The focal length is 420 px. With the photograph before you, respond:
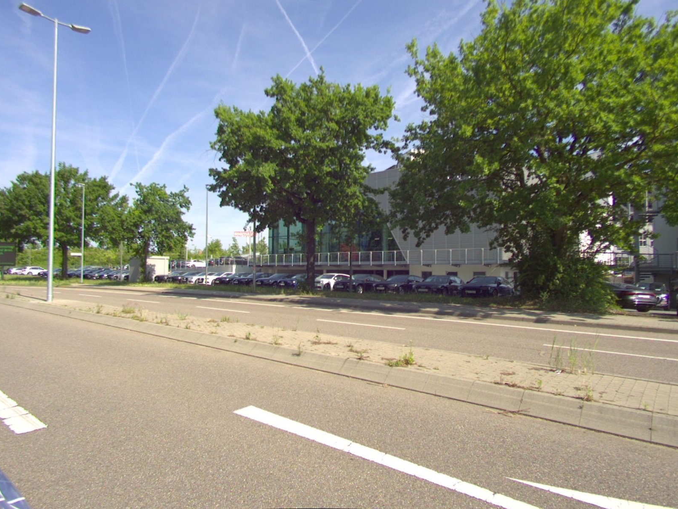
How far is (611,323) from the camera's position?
41.5ft

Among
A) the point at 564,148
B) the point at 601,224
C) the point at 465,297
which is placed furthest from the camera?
the point at 465,297

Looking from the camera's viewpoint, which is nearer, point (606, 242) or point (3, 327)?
point (3, 327)

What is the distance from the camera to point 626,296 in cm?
1997

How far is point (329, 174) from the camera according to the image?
73.9 ft

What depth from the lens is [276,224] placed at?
1059 inches

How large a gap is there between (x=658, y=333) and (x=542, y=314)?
3595mm

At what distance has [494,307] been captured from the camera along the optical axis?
16.8 meters

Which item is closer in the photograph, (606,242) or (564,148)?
(564,148)

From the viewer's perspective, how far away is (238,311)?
1470 cm

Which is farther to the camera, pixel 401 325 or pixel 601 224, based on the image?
pixel 601 224

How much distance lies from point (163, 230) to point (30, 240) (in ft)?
81.7

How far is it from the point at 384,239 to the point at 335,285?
125 ft

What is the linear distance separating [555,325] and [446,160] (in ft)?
21.7

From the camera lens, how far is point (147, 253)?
37.5m

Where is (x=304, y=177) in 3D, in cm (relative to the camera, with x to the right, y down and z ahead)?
(-168, -364, 2065)

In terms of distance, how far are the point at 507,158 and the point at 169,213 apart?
26.6 metres

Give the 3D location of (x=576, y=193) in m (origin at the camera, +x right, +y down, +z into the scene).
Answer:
(10.13, -2.54, 18.59)

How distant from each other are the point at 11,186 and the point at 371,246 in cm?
4532

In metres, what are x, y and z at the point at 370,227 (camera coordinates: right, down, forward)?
(1.68, -1.40, 22.46)

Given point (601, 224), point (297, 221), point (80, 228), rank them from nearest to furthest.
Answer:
point (601, 224) → point (297, 221) → point (80, 228)

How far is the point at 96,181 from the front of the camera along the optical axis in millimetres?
52137

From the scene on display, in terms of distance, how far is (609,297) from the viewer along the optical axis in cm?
1628
